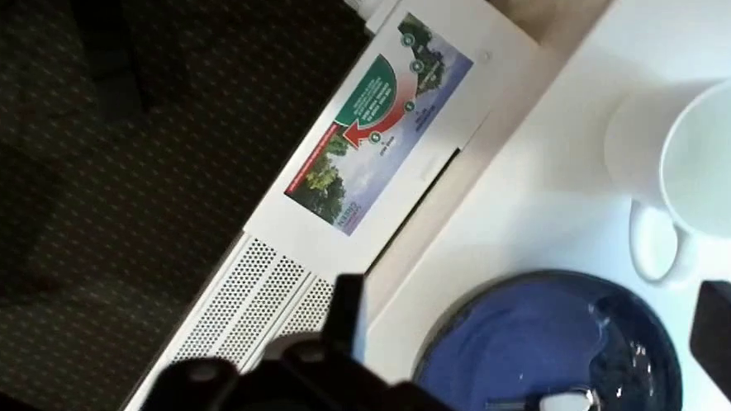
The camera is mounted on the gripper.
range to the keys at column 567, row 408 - 417 mm
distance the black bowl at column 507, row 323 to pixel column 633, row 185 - 134 mm
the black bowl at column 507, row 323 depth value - 422 mm
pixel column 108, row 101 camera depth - 1133 mm
